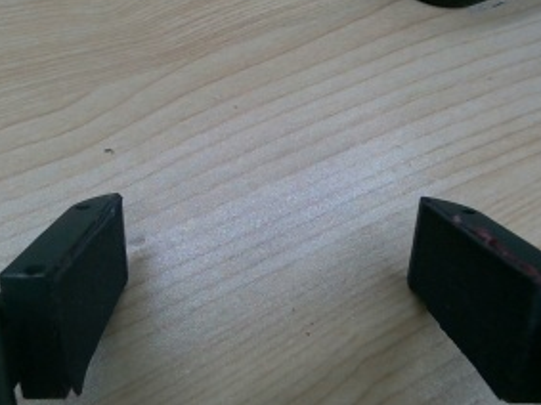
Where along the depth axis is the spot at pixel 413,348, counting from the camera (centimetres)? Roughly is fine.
Roughly 11cm.
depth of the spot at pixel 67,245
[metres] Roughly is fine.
The spot at pixel 67,245 sits about 0.06m away.
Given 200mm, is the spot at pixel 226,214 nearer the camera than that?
yes
